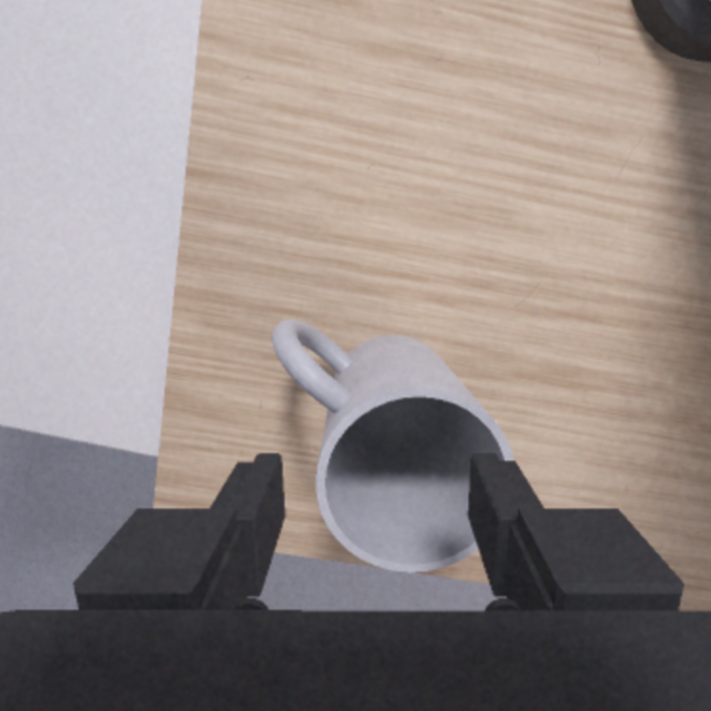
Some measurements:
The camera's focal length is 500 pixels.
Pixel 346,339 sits 26.9 centimetres from the camera.
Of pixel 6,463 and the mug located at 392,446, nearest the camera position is the mug located at 392,446.
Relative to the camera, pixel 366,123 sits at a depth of 25.0 centimetres.
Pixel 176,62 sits 24.6 centimetres from the camera.
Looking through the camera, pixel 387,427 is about 27.5 centimetres away.
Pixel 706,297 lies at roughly 26.5 centimetres from the camera.
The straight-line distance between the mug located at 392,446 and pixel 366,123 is 16.6 centimetres.
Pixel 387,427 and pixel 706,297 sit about 18.5 centimetres from each other.
